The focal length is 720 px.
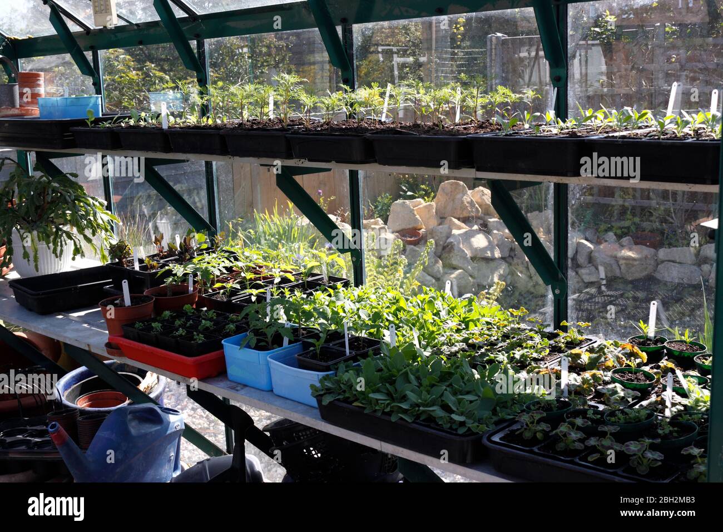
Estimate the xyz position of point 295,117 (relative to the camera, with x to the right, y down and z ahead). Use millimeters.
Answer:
(-306, -689, 3359)

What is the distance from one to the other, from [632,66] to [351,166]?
1.09 m

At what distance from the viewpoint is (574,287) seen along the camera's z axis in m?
2.89

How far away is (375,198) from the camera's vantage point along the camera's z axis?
11.6ft

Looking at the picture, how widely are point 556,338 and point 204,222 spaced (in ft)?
7.26

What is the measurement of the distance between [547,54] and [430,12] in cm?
61

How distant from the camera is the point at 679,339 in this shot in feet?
8.28

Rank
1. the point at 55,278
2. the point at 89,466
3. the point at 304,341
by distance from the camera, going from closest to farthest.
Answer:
1. the point at 304,341
2. the point at 89,466
3. the point at 55,278

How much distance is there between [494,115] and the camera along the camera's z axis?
299 cm

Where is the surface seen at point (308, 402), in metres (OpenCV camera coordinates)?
(-0.18, 0.46, 2.41)

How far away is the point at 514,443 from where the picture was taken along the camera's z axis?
1.90 m

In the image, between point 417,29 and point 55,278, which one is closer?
point 417,29

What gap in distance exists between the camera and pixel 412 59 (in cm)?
323

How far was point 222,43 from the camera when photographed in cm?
396

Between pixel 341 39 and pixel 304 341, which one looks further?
pixel 341 39

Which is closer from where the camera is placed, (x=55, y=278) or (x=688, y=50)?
(x=688, y=50)

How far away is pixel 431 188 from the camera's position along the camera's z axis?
133 inches

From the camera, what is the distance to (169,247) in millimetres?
3891

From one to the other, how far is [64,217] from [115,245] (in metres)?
0.31

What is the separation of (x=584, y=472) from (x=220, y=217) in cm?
303

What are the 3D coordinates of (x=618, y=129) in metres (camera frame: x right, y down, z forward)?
(0.77, -0.41, 2.17)

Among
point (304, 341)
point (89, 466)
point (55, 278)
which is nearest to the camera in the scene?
point (304, 341)

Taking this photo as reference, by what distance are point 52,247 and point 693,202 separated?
10.4ft
